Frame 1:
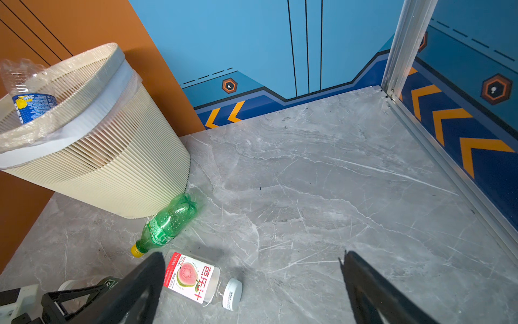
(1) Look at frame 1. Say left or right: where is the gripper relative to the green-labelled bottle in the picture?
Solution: right
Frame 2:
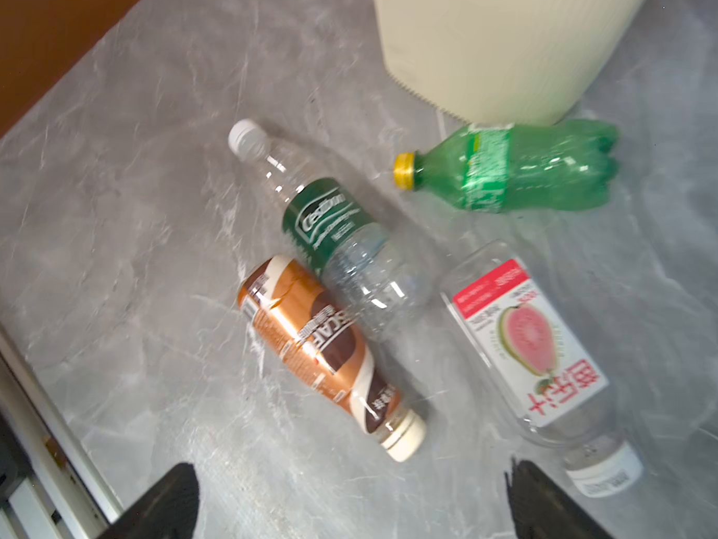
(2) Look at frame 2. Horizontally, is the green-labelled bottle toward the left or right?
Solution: right
